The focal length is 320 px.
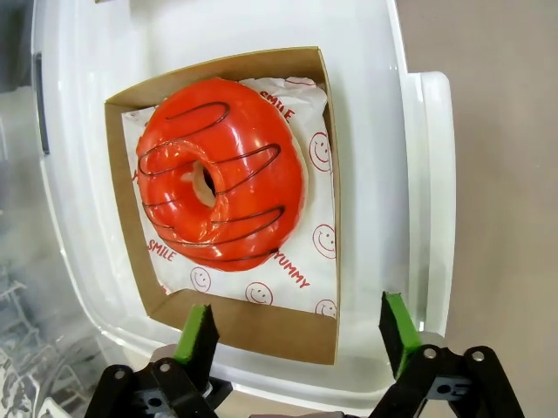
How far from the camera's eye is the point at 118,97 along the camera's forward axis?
15.1 cm

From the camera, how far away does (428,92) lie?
99 mm

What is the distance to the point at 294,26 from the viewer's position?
0.132 m

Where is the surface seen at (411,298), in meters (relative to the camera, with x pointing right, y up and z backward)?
(0.059, -0.037, -0.128)

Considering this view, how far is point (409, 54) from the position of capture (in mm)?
118

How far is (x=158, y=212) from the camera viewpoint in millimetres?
150

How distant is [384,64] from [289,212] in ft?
0.249

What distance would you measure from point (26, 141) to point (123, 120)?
135 millimetres

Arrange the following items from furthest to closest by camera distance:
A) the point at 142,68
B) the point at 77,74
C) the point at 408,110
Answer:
1. the point at 77,74
2. the point at 142,68
3. the point at 408,110

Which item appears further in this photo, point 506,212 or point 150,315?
point 150,315

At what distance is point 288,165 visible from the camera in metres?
0.125

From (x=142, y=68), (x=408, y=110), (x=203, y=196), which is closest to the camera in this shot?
(x=408, y=110)

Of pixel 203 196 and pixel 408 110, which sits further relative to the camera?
pixel 203 196

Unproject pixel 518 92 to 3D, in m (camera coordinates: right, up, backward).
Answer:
(0.104, 0.053, -0.102)

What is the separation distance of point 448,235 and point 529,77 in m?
0.082

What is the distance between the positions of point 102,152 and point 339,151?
182 mm

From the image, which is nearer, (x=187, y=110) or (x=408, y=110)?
(x=408, y=110)

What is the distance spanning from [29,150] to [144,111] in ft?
0.492

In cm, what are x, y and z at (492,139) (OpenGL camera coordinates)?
(9.4, 3.2, -11.4)

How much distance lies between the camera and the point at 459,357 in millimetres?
88

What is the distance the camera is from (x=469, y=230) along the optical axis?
5.10 inches

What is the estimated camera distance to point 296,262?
0.554ft

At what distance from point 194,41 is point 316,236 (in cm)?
12.8
